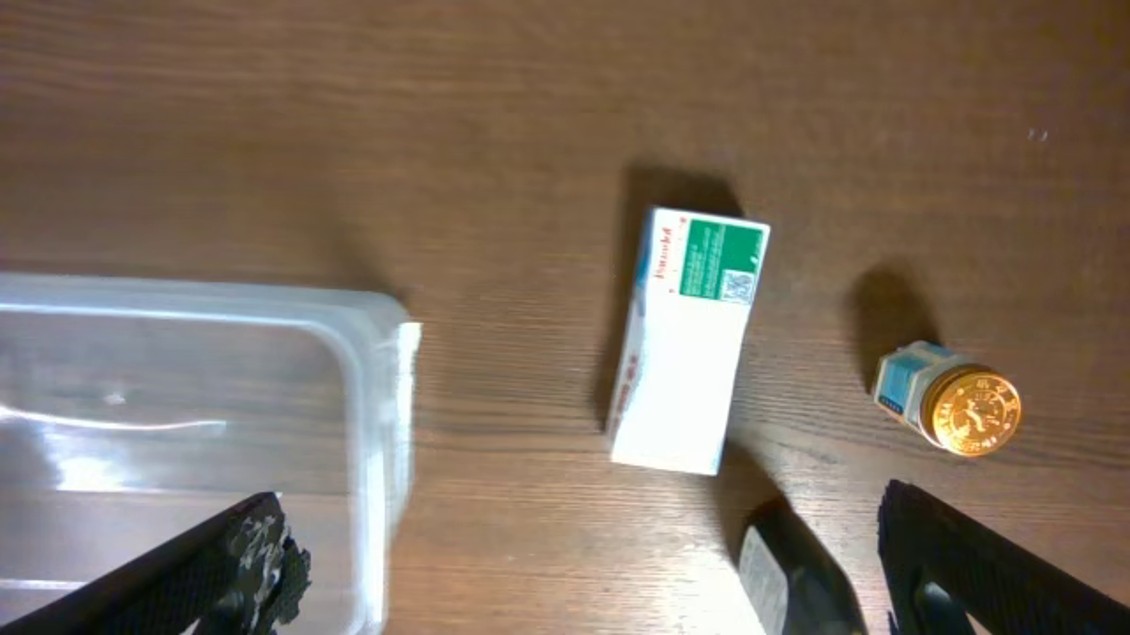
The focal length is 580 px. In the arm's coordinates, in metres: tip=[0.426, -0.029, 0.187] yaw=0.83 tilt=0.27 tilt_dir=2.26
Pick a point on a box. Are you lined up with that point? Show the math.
Box: at (700, 247)
Where the gripper would land: (547, 322)
Gap right in the image: about 0.066 m
Gap up in the image: about 0.039 m
Image right, in the arm's axes = (cos(yaw), sin(yaw)) = (cos(0.83), sin(0.83)) = (0.675, 0.738)
Image up, in the arm's axes = (-sin(yaw), cos(yaw)) = (-0.738, 0.675)
Move = gap right * image right + gap up * image up = 0.066 * (0.675, 0.738) + 0.039 * (-0.738, 0.675) = (0.016, 0.075) m
Target = tip + move = (0.426, -0.029) + (0.016, 0.075) = (0.442, 0.046) m
Distance to move = sqrt(0.016^2 + 0.075^2) = 0.077 m
Lined up (within 0.02 m)? 0.077 >= 0.02, so no
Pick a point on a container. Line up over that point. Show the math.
Container: at (943, 394)
Where the gripper would land: (547, 322)
Gap right in the image: about 0.170 m
Gap up in the image: about -0.022 m
Image right, in the arm's axes = (cos(yaw), sin(yaw)) = (cos(0.83), sin(0.83)) = (0.675, 0.738)
Image up, in the arm's axes = (-sin(yaw), cos(yaw)) = (-0.738, 0.675)
Move = gap right * image right + gap up * image up = 0.170 * (0.675, 0.738) + (-0.022) * (-0.738, 0.675) = (0.131, 0.111) m
Target = tip + move = (0.426, -0.029) + (0.131, 0.111) = (0.557, 0.082) m
Distance to move = sqrt(0.131^2 + 0.111^2) = 0.172 m
Lined up to begin with (within 0.02 m)? 0.172 >= 0.02, so no
